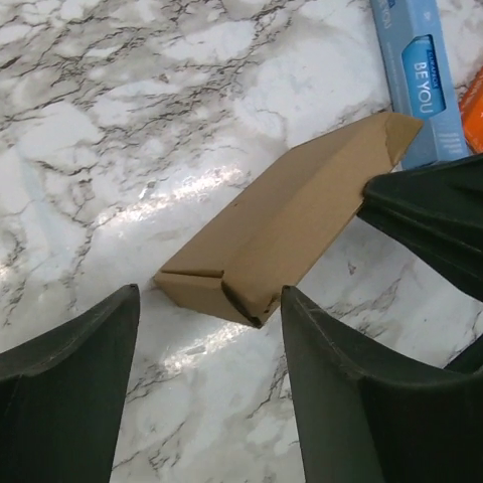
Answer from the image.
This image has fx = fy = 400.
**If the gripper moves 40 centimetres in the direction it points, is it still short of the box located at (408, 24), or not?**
No.

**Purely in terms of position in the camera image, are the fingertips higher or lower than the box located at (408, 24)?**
In the camera image, the fingertips appear lower than the box located at (408, 24).

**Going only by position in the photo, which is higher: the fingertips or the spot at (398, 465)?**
The fingertips are higher in the photo.

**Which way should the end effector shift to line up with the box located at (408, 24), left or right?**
I'm going with right.

